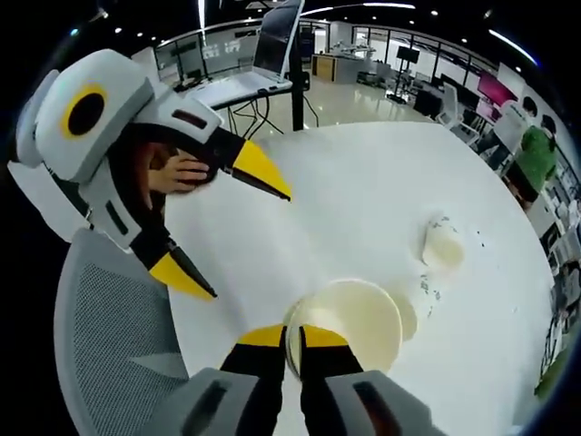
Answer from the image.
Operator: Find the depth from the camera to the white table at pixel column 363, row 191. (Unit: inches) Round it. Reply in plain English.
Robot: About 14 in from the camera.
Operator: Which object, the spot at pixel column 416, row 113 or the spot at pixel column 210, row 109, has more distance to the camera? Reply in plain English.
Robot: Farther: the spot at pixel column 416, row 113
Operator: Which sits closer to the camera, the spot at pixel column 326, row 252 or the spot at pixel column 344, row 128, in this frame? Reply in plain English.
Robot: Closer: the spot at pixel column 326, row 252
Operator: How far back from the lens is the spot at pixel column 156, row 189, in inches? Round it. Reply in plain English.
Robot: The camera is 14 in from the spot at pixel column 156, row 189.
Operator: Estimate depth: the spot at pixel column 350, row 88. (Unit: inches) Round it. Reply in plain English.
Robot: It's 122 in away.
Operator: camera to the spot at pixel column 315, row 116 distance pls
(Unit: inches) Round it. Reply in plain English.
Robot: Somewhere near 83 in.
